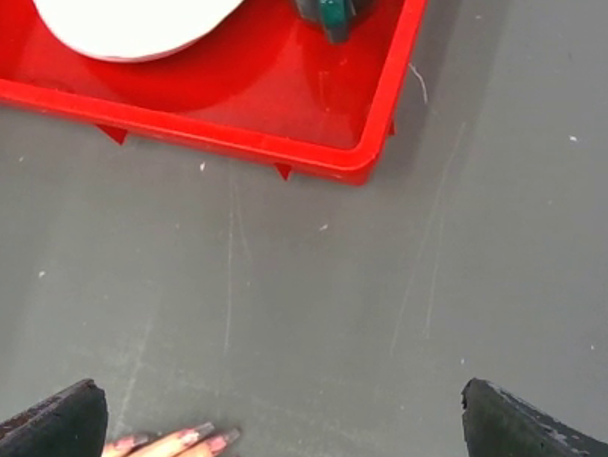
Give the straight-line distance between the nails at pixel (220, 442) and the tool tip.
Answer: ~289 mm
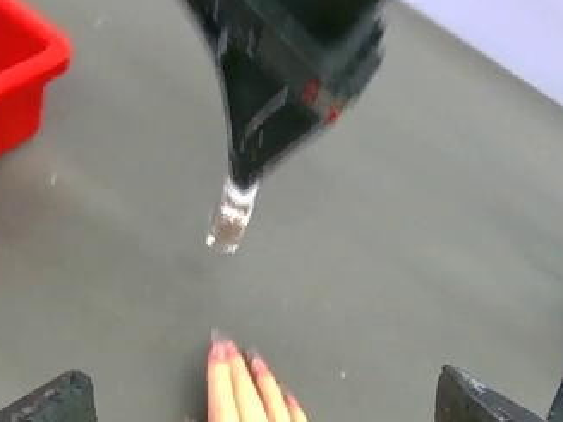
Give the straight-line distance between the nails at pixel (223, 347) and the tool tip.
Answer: ~265 mm
